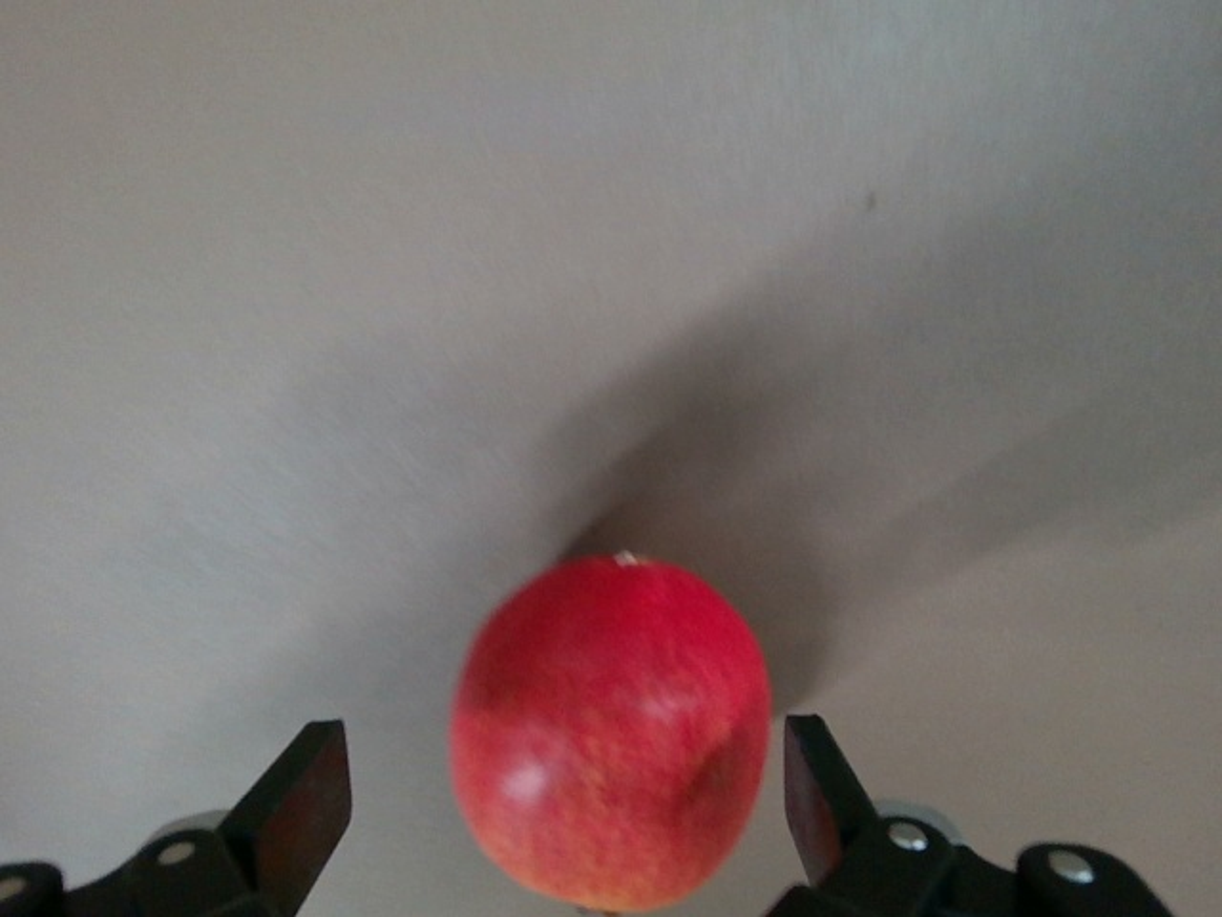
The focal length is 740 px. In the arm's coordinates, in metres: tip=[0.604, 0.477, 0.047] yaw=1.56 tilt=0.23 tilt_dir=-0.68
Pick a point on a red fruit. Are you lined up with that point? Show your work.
Red fruit: at (611, 757)
Spot straight below the gripper: (566, 730)
Gap right in the picture ~ 0.014 m
Gap up in the picture ~ 0.012 m (as if seen from straight overhead; perspective puts the point's pixel below the landing spot)
Picture right, in the arm's axes = (cos(yaw), sin(yaw)) = (cos(1.56), sin(1.56)) = (0.011, 1.000)
Picture up, in the arm's axes = (-sin(yaw), cos(yaw)) = (-1.000, 0.011)
Move = gap right * picture right + gap up * picture up = 0.014 * (0.011, 1.000) + 0.012 * (-1.000, 0.011) = (-0.012, 0.014) m
Target = tip + move = (0.604, 0.477) + (-0.012, 0.014) = (0.592, 0.491) m
Distance to move = sqrt((-0.012)**2 + 0.014**2) = 0.018 m
Lined up (within 0.02 m)? 0.018 < 0.02, so yes
